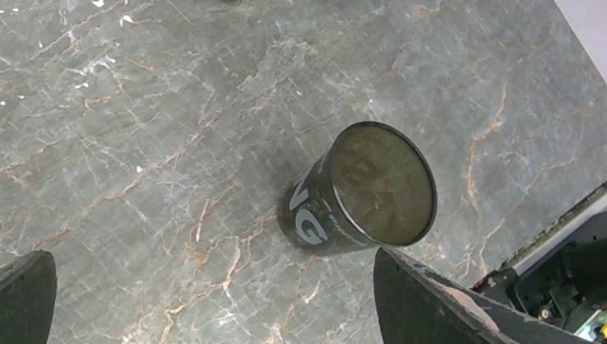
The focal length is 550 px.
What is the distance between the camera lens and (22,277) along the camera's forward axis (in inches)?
4.48

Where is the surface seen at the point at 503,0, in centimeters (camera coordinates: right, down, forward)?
(23.8, -20.8, 72.0)

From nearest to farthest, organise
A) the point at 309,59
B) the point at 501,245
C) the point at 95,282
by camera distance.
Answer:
the point at 95,282, the point at 309,59, the point at 501,245

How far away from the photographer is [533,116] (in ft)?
2.19

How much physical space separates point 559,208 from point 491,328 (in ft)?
1.93

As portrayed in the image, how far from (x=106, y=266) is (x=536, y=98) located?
53.5 cm

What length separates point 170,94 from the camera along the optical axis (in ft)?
1.39

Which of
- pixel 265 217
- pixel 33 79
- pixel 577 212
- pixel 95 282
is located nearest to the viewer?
pixel 95 282

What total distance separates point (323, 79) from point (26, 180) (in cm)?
27.9

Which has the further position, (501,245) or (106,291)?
(501,245)

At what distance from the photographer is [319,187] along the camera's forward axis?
1.205ft

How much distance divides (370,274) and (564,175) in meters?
0.31

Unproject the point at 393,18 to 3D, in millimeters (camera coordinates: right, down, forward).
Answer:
(90, -159, 599)

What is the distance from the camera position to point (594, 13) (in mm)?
783

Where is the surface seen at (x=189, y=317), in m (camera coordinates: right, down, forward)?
(-0.079, 0.101, 0.371)

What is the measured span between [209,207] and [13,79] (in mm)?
167

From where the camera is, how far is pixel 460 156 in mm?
578

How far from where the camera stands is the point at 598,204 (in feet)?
2.19

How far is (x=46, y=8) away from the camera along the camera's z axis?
39.3 cm

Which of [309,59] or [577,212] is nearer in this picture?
[309,59]

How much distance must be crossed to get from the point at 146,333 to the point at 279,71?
253 mm

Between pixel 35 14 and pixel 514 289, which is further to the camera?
pixel 514 289

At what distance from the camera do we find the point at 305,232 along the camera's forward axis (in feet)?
1.34
